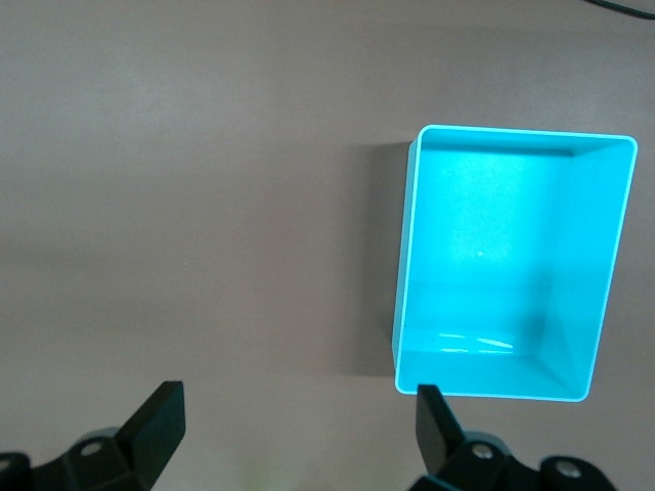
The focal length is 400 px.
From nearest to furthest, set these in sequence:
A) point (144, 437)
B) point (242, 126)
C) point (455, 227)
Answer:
point (144, 437)
point (242, 126)
point (455, 227)

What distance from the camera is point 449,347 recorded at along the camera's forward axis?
53.4cm

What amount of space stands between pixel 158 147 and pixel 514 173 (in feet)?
1.402

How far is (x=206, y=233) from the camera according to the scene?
0.482 meters

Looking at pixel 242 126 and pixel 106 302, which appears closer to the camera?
pixel 242 126

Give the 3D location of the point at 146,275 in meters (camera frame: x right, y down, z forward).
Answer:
(-0.232, 0.036, 0.499)

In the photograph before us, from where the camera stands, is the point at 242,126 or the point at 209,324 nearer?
the point at 242,126

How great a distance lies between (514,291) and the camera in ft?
1.670

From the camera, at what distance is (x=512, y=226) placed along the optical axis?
496 millimetres

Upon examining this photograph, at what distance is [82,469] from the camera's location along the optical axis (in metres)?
0.097

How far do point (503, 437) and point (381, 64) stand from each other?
0.516m

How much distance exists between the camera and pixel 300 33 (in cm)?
43.4

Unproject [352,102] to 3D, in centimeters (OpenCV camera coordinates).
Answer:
(2.5, -16.4, 44.8)

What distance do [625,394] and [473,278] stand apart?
0.270 m

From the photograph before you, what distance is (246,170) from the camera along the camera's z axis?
18.25 inches

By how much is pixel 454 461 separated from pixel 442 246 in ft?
1.397

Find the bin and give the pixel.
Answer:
(404, 265)

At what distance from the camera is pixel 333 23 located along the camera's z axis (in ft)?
1.418
